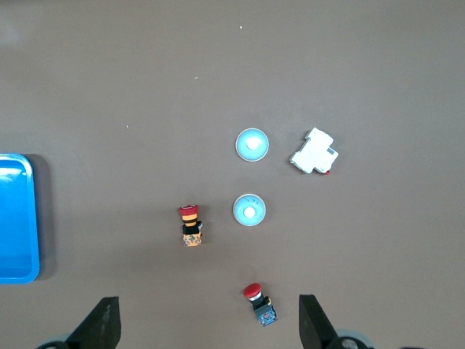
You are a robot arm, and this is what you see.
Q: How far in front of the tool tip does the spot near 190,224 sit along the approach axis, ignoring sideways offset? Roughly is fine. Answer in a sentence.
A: In the pointing direction, the distance still to close between the jaws and the spot near 190,224 is 43 cm.
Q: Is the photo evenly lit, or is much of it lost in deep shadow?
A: It is fairly evenly lit, with only soft shadows beside the objects.
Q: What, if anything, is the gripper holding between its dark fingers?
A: The gripper is not holding anything.
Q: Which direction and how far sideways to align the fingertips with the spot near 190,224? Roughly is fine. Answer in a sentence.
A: With respect to the gripper tips, the lateral displacement of the spot near 190,224 is 6 cm left.
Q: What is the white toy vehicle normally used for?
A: Children's play
